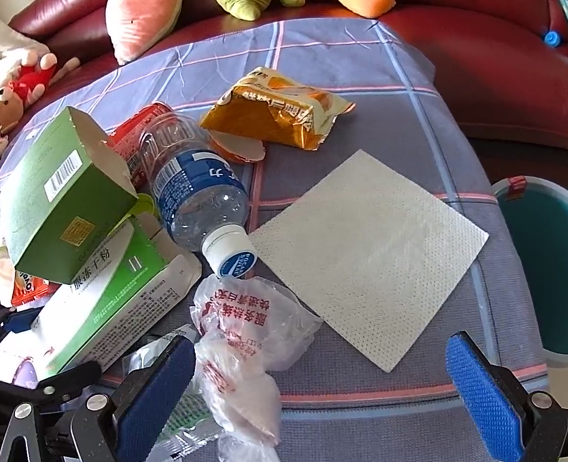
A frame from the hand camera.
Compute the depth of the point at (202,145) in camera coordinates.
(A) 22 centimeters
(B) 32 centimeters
(A) 22 centimeters
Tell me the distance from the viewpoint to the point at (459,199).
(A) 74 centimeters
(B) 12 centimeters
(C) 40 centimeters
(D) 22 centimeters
(D) 22 centimeters
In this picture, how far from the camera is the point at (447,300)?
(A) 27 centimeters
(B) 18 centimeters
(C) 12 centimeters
(B) 18 centimeters
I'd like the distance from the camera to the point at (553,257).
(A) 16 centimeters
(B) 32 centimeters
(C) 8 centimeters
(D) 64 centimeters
(B) 32 centimeters
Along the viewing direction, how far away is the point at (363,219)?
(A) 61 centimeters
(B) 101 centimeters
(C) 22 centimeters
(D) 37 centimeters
(C) 22 centimeters
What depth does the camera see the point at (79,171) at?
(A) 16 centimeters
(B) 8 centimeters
(A) 16 centimeters
